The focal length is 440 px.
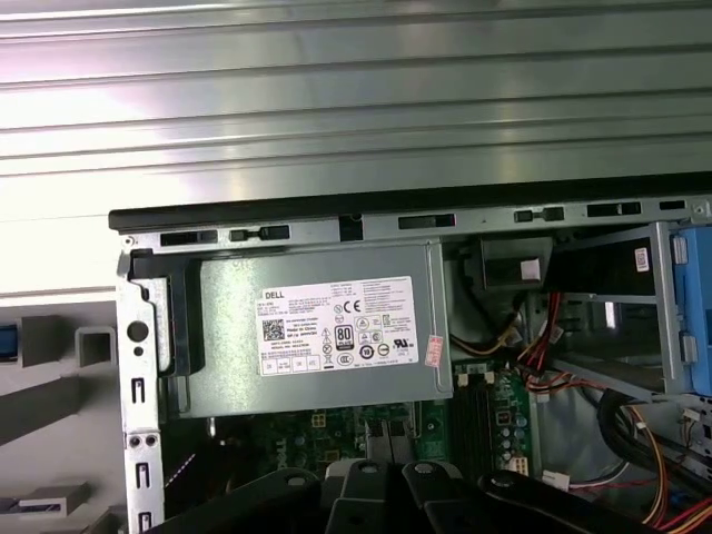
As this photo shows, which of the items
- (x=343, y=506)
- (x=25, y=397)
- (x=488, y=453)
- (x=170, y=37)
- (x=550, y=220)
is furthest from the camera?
(x=170, y=37)

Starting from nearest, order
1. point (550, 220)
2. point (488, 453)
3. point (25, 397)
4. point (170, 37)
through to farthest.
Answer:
1. point (550, 220)
2. point (25, 397)
3. point (488, 453)
4. point (170, 37)

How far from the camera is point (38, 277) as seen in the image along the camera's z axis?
1.213 feet

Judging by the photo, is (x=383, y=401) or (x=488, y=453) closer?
(x=383, y=401)

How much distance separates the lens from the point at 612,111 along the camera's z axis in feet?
1.268

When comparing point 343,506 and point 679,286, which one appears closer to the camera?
point 343,506

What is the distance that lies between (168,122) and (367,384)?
0.297m

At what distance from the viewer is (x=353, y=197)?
0.207 m

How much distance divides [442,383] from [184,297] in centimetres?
13.0

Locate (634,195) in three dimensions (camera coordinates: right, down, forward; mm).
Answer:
(136, -38, 212)

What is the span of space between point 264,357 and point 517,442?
24.1cm

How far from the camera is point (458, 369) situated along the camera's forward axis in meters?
0.353

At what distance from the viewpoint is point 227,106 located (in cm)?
37.8

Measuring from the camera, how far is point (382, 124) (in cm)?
38.0

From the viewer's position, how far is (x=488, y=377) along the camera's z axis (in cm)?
33.9

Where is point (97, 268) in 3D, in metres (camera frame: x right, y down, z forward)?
(-0.220, -0.003, 0.371)

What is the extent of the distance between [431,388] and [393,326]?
0.117ft

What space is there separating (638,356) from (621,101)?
0.746 ft

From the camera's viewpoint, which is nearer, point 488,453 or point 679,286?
point 679,286

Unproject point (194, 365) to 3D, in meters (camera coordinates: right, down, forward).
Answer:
(-0.076, 0.044, 0.207)

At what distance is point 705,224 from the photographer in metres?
0.214

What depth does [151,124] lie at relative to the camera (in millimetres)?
376

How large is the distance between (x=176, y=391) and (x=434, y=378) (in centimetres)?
12.5
